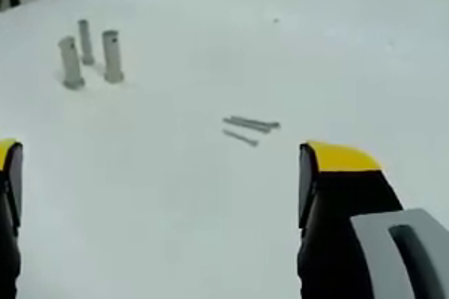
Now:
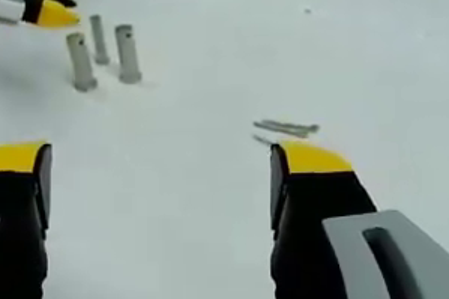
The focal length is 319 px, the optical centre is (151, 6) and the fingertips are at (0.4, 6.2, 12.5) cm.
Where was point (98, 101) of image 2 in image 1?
[85, 99]
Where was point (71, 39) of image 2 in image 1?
[63, 43]
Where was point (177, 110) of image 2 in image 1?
[158, 108]
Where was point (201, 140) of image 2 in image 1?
[180, 134]
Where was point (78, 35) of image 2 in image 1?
[70, 39]
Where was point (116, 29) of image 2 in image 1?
[103, 34]
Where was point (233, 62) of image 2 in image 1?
[208, 66]
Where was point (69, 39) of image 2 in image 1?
[62, 43]
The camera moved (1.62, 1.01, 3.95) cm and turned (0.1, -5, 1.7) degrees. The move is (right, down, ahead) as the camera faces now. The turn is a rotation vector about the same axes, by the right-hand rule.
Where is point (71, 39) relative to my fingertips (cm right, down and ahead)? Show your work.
Match in image 1: (63, 43)
Lens distortion: small
Without the rotation = (63, 43) rotated by (-0.1, 5, -1.7) degrees = (93, 45)
Parallax in x = 93 − 71 = 22 px
Pixels from centre = 93 − 151 = -58 px
Depth = (focal length × move right − pixels from centre × move ahead) ÷ parallax = (319 × 1.62 − (-58) × 3.95) ÷ 22 = (516.78 − (-229.1)) ÷ 22 = 745.88 ÷ 22 = 33.9 cm
Right of the camera ≈ -8.7 cm
Down from the camera ≈ 3.6 cm
From the fingertips = (right, down, depth) − fingertips = (-8.7, 3.6, 33.9) − (0.4, 6.2, 12.5) = (-9.1, -2.6, 21.4) cm
If I closed now, would that point be between the fingertips? no
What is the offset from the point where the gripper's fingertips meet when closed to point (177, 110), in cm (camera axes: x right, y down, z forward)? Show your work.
Match in image 1: (158, 108)
Lens distortion: small
Without the rotation = (158, 108) rotated by (-0.1, 5, -1.7) degrees = (189, 109)
Parallax in x = 189 − 177 = 12 px
Pixels from centre = 189 − 151 = 38 px
Depth = (focal length × move right − pixels from centre × move ahead) ÷ parallax = (319 × 1.62 − 38 × 3.95) ÷ 12 = (516.78 − 150.1) ÷ 12 = 366.68 ÷ 12 = 30.6 cm
Right of the camera ≈ 2.7 cm
Down from the camera ≈ 10.4 cm
From the fingertips = (right, down, depth) − fingertips = (2.7, 10.4, 30.6) − (0.4, 6.2, 12.5) = (2.3, 4.2, 18.1) cm
If I closed now, would that point be between the fingertips? no
